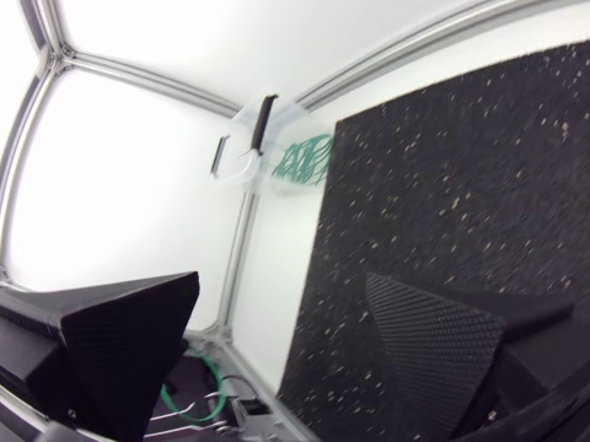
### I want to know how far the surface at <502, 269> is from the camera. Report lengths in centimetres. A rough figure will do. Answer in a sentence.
Its depth is about 23 cm.

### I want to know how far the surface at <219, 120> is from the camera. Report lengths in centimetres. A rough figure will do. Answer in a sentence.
Its depth is about 80 cm.

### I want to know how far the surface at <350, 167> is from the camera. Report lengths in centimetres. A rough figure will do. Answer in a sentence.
Its depth is about 50 cm.

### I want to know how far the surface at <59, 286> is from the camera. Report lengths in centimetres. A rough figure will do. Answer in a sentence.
Its depth is about 59 cm.

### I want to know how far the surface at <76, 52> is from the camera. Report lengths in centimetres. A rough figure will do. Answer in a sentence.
Its depth is about 55 cm.

